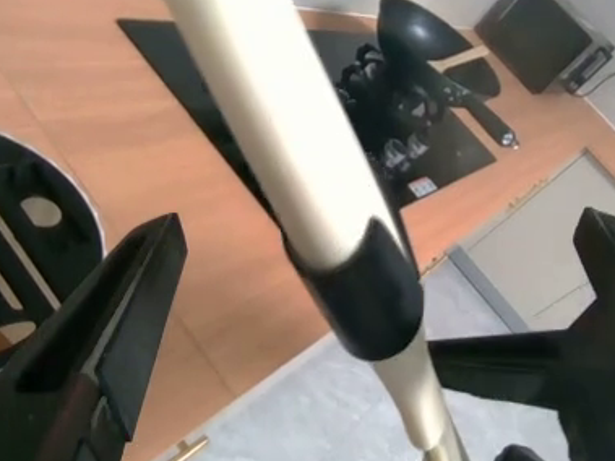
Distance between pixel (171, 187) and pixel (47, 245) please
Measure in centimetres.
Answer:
36.2 cm
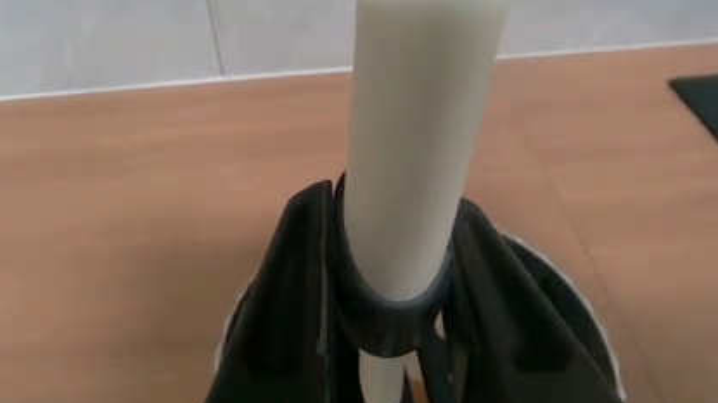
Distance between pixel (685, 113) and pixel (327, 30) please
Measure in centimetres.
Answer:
43.8 cm
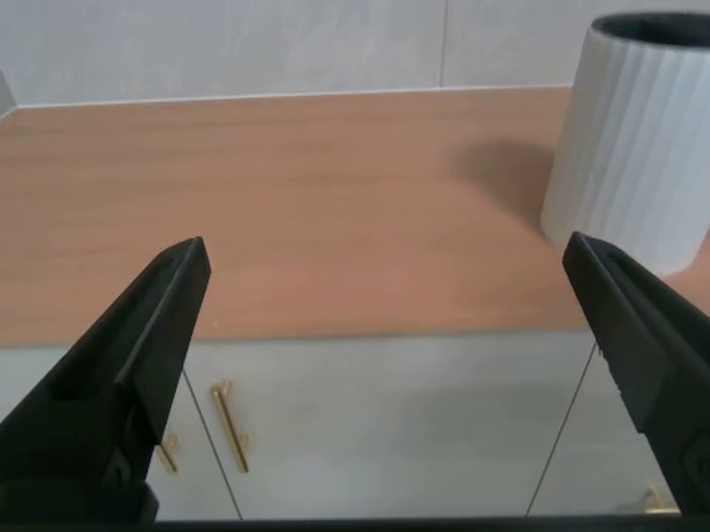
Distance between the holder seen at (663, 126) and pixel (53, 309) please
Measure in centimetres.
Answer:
53.6 cm
